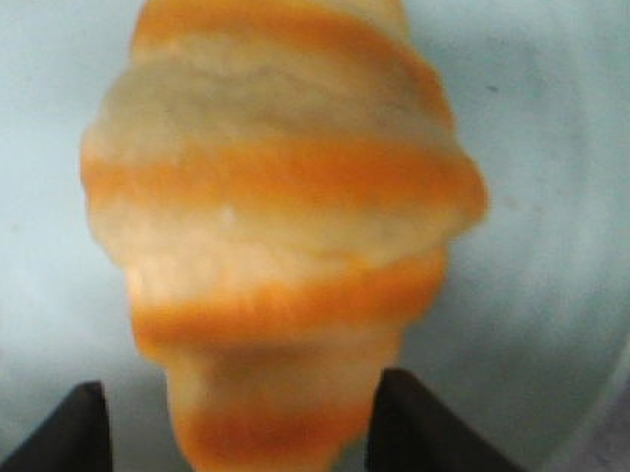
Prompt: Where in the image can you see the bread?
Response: [278, 201]

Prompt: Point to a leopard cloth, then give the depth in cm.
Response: not found

